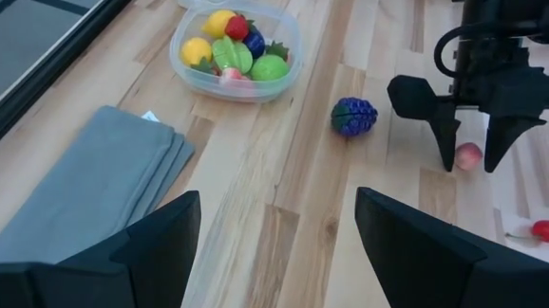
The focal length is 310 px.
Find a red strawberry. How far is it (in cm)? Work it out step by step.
Position in the image: (237, 27)
Opposite edges: (236, 15), (236, 39)
Size in pixels = 39 - 15 = 24 px
Physical size ~ 3.1 cm
Distance from the camera = focal length * physical size / size in pixels = 310 * 3.1 / 24 = 40.0 cm
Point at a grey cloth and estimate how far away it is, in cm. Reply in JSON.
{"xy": [104, 183], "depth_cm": 33.2}
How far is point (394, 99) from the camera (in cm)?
37.1
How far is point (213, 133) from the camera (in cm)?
39.0
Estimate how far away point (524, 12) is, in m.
0.28
